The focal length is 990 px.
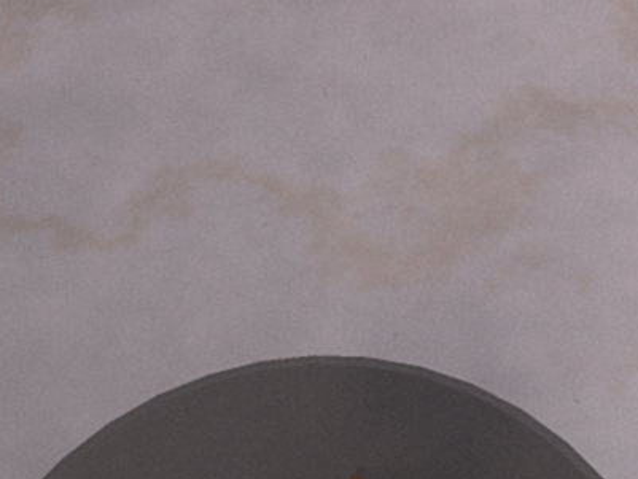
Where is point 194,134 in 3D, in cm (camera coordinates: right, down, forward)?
(-4.6, -3.9, 37.0)

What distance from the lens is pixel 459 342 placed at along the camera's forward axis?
0.29 m

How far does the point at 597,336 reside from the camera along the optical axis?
28.7cm

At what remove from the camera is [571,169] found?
33.6cm

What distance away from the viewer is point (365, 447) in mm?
257

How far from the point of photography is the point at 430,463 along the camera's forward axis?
0.823 feet

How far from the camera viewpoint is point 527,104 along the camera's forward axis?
0.36 metres

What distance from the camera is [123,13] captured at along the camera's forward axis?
43.0cm

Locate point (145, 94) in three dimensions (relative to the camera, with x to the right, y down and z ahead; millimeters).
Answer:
(-67, -56, 390)

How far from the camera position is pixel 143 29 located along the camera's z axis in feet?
1.38

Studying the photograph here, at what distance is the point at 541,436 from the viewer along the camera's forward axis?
24.0cm
